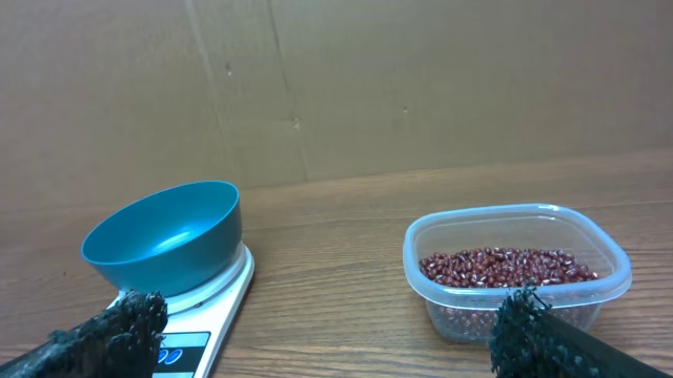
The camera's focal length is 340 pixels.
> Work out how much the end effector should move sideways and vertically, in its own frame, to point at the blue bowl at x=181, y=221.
20.5cm to the left, 15.7cm down
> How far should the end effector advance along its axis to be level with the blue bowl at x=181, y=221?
32.0cm
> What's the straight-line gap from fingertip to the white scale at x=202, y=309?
29.8cm
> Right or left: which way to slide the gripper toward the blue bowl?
Left
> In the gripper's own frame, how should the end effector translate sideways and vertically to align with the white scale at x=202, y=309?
13.5cm to the left, 18.5cm down
